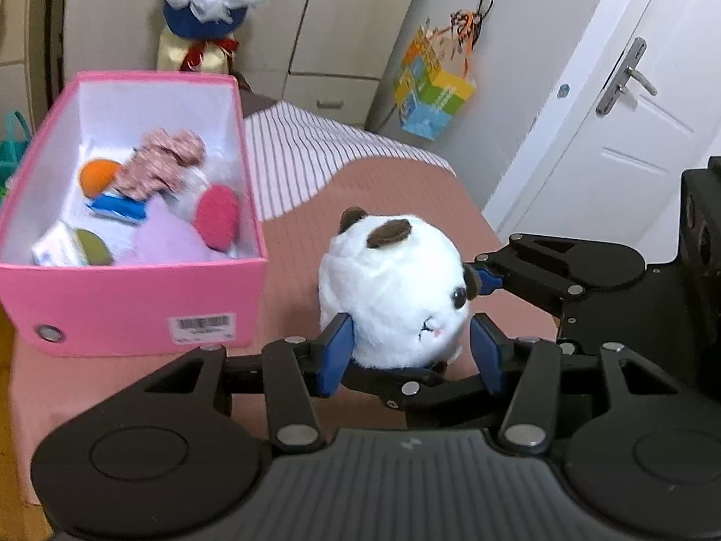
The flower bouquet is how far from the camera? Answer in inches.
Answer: 22.7 inches
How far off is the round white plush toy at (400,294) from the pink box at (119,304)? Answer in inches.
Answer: 7.3 inches
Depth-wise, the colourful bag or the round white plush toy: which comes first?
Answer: the round white plush toy
